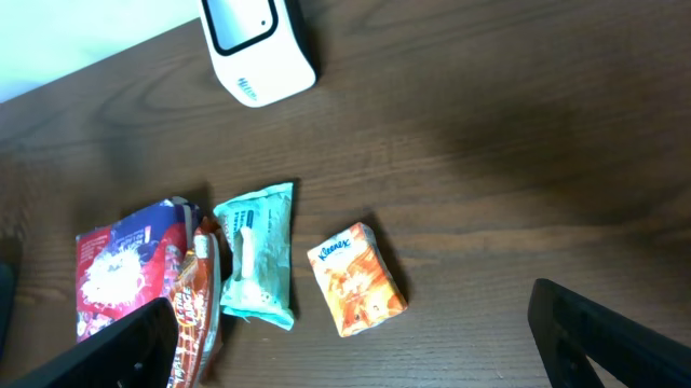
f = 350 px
how far between the surface at (x=247, y=60) and the surface at (x=299, y=184)
A: 4.9 inches
B: 7.6 inches
C: 11.9 inches
D: 18.5 inches

A

Which one is more distant from the lens: the surface at (x=492, y=218) or the surface at (x=247, y=60)?
A: the surface at (x=492, y=218)
B: the surface at (x=247, y=60)

B

What's the range from the camera to the surface at (x=555, y=308)?
A: 5.6 inches
B: 3.3 inches
C: 9.6 inches

B

Depth order question: does the surface at (x=106, y=342) come after the surface at (x=198, y=243) going away from the camera?
A: No
B: Yes

A

Depth to the surface at (x=166, y=226), please.
A: 4.1 inches
B: 12.7 inches
C: 7.2 inches

B

dist the surface at (x=492, y=218) to the surface at (x=166, y=226)?
A: 11.1 inches
B: 2.3 inches
C: 3.9 inches
D: 6.6 inches

A

Compute the depth of the surface at (x=299, y=184) in camera coordinates.
A: 56.9 inches
B: 13.4 inches
C: 27.6 inches
D: 117.4 inches

B

